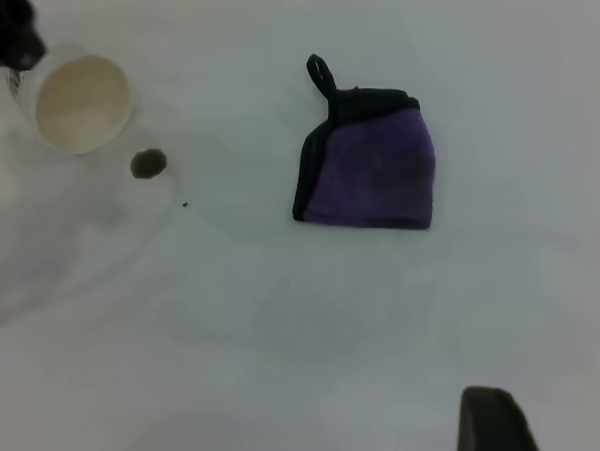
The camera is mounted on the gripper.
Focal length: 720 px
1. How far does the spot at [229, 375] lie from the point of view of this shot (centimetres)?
50.7 centimetres.
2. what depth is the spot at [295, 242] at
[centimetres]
56.1 centimetres.
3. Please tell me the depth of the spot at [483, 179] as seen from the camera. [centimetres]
57.4 centimetres.
